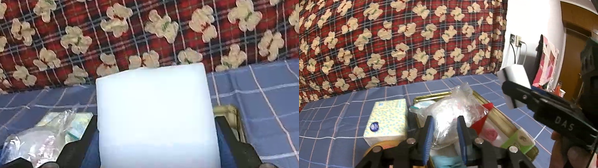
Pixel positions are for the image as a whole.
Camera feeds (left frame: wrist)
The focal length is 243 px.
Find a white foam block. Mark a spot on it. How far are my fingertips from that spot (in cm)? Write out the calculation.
Where the fingertips would meet: at (159, 125), depth: about 12.9 cm
White foam block: at (156, 128), depth: about 9.8 cm
Ahead = object depth - fingertip depth = 9.8 - 12.9 = -3.1 cm
Right of the fingertips: about -0.1 cm
Down from the fingertips: about -0.8 cm
Distance = sqrt(ahead^2 + right^2 + down^2) = sqrt((-3.1)^2 + (-0.1)^2 + (-0.8)^2) = 3.2 cm
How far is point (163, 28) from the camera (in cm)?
52.2
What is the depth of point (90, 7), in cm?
50.0
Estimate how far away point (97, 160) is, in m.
0.097
